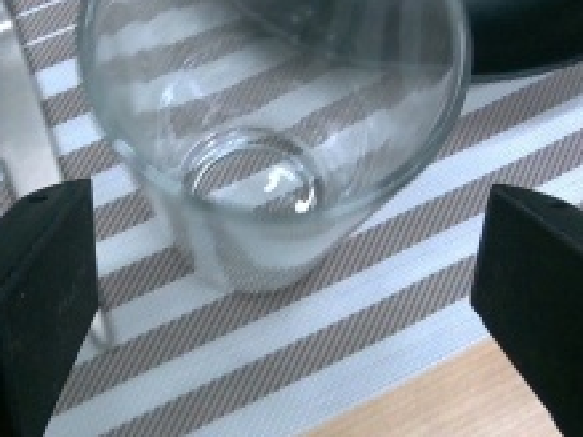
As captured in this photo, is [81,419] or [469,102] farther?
[469,102]

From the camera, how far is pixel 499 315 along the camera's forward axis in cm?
10.0

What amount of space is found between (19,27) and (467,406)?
20.1 centimetres

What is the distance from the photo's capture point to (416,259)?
0.197 meters

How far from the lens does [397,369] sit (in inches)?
7.42

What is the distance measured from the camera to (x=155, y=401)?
17.9cm

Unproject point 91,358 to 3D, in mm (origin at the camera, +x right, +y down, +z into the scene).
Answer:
(-64, 44, 179)

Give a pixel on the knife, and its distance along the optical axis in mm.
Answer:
(6,102), 192 mm

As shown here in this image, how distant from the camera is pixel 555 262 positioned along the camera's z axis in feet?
0.283

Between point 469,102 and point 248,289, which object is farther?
point 469,102

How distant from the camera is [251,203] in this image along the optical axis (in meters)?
0.188

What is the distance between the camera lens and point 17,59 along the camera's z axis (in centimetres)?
19.6

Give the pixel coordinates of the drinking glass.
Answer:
[275, 83]

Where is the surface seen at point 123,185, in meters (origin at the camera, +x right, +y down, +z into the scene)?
(-0.057, -0.011, 0.192)

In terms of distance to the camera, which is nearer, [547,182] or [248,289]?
[248,289]

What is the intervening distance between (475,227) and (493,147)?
0.098 feet

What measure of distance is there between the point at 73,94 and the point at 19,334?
0.485 feet

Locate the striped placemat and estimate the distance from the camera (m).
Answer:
[416, 270], 0.196 m

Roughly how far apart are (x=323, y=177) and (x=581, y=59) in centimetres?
8.9

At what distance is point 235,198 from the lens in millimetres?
188
